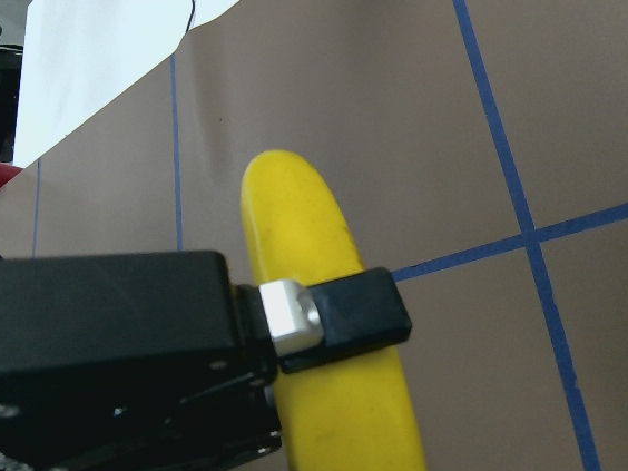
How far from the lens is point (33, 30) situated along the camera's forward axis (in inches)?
54.00

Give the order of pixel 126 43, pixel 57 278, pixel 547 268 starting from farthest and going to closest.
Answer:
pixel 126 43, pixel 547 268, pixel 57 278

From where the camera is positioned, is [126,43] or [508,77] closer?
[508,77]

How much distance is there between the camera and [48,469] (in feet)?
0.417

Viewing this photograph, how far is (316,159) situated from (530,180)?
0.211 metres

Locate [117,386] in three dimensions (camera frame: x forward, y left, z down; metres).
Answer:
(0.103, 0.039, 0.030)

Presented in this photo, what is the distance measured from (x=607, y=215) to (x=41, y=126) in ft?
4.087

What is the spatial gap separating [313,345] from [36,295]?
0.059 metres

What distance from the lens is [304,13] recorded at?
0.565m

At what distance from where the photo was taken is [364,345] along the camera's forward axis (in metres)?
0.121

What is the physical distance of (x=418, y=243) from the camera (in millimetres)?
432

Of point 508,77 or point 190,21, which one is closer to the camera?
point 508,77

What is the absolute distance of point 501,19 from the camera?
0.418 metres

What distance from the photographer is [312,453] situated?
11.6 centimetres

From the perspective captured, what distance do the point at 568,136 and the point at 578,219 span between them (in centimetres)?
6.2

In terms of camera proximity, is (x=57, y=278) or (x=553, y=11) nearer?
(x=57, y=278)

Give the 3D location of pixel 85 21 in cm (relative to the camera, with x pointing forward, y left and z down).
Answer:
(118.1, 53.4, -50.0)

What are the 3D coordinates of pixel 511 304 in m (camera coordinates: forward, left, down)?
(0.376, -0.144, 0.050)

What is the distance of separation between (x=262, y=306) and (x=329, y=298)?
0.053 ft

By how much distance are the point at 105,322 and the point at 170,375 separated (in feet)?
0.059

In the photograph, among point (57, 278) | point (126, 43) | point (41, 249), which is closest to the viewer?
point (57, 278)

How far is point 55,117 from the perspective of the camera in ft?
3.880

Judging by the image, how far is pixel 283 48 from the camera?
0.576 metres
